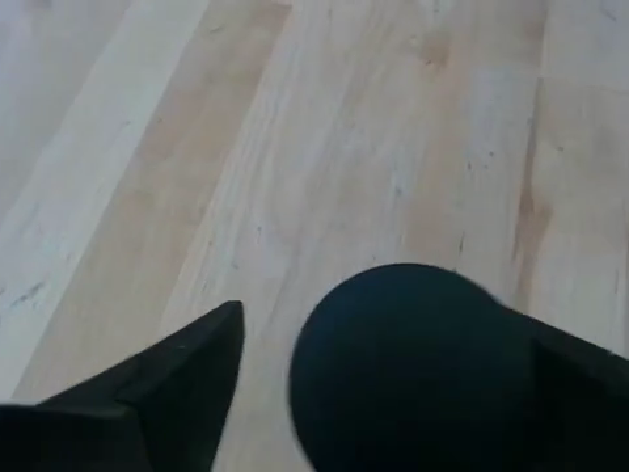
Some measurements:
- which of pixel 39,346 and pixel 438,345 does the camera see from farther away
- pixel 39,346
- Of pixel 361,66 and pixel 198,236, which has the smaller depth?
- pixel 198,236
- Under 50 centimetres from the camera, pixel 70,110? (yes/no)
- yes
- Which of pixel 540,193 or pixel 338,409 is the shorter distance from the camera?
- pixel 338,409
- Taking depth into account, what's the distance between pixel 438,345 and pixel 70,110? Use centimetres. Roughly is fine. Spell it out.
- twenty-three centimetres
